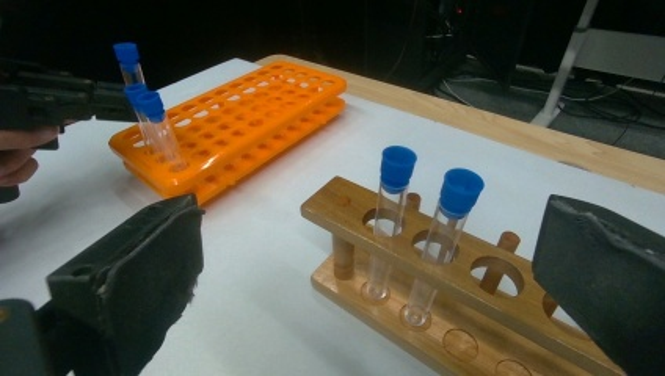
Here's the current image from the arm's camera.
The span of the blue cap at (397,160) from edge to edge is 0.5 in.
